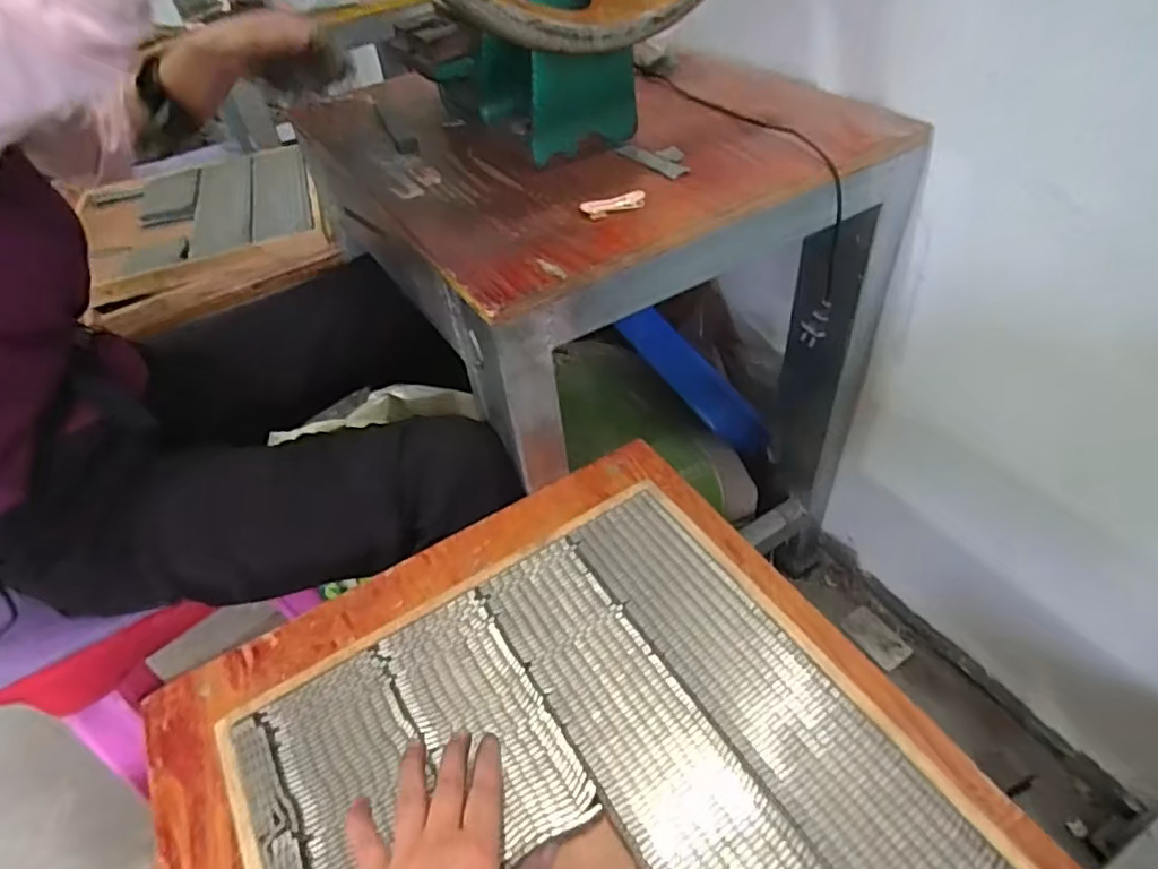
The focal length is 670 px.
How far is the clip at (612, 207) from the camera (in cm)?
59.6
